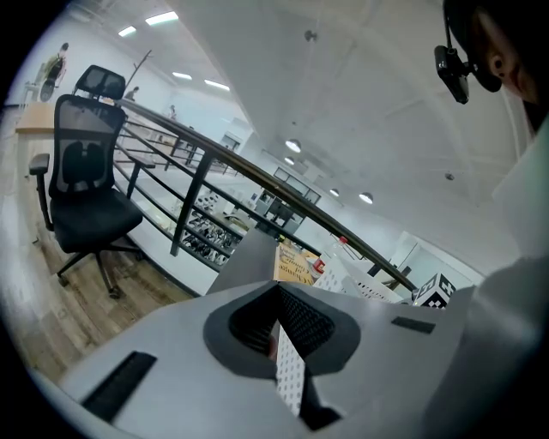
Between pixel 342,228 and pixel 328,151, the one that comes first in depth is pixel 342,228.
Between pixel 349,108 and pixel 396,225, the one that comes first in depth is pixel 349,108.
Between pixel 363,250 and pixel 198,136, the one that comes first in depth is pixel 198,136.
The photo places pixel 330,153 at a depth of 15.3 ft.
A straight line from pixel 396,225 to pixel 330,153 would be 12.3 ft long.
